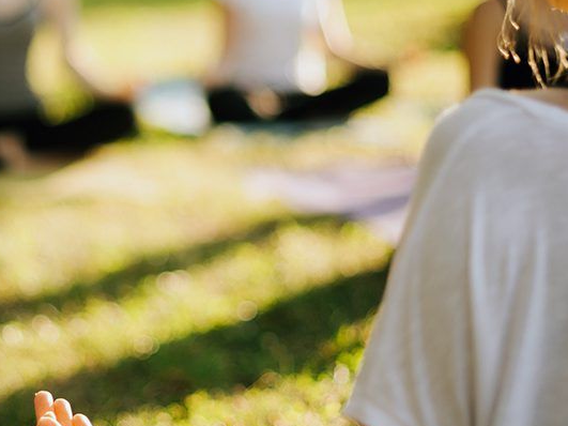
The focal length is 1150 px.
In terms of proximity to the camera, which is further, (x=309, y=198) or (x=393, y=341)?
(x=309, y=198)

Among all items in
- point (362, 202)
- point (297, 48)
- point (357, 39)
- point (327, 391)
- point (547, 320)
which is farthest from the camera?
point (357, 39)

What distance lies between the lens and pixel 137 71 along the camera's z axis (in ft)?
31.2

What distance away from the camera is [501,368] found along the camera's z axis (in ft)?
3.92

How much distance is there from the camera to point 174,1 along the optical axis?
14.1 metres

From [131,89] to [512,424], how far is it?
4.99 metres

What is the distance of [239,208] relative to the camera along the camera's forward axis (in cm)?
564

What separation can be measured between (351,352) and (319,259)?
0.98 m

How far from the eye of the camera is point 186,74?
9.41 m

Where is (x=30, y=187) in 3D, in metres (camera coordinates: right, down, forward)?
(-1.29, -0.13, 5.77)

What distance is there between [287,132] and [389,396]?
19.5ft

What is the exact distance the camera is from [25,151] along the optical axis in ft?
19.8

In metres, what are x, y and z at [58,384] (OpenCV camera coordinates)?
(-0.72, 0.55, 3.63)

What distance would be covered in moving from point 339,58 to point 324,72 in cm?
76

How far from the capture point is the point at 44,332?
4.03 metres

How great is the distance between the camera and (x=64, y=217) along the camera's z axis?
5.36 m

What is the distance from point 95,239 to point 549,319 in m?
4.05

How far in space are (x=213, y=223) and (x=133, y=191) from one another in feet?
2.15

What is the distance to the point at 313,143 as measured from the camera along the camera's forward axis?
22.6 feet

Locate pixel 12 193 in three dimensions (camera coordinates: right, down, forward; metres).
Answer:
(-1.36, -0.10, 5.66)

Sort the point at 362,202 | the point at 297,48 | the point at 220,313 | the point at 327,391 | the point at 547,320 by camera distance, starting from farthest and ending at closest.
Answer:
the point at 297,48
the point at 362,202
the point at 220,313
the point at 327,391
the point at 547,320

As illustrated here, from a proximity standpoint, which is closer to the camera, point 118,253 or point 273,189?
point 118,253

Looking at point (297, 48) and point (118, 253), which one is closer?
point (118, 253)
